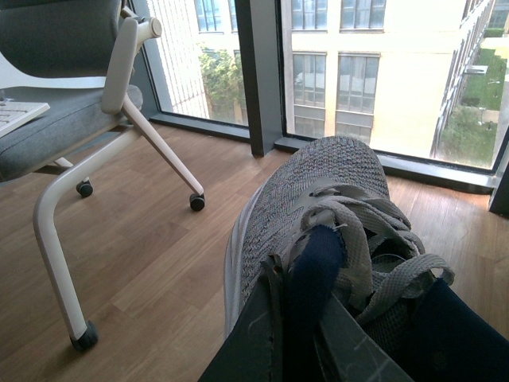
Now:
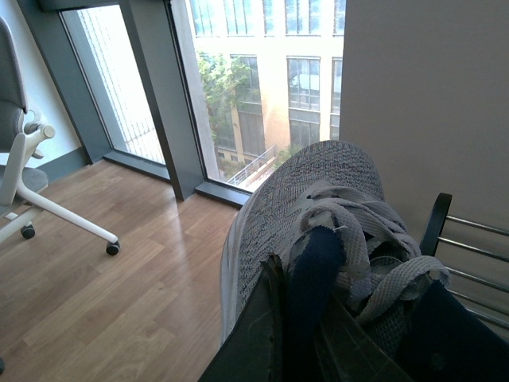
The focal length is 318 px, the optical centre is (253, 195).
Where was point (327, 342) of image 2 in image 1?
on the gripper
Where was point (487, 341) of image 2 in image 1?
on the gripper
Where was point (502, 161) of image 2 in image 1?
out of view
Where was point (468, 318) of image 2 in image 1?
on the gripper
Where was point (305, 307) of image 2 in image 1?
on the gripper
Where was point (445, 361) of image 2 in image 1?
on the gripper
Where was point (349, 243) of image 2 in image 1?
on the gripper
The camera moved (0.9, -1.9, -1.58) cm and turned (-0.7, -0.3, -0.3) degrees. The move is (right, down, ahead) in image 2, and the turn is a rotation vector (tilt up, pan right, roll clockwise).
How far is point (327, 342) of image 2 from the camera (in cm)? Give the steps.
Match in image 1: it moves with the camera, so can't triangulate
Depth by eye ≈ 6.4 cm
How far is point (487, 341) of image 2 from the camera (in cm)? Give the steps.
Match in image 1: it moves with the camera, so can't triangulate
Depth by eye ≈ 7.9 cm
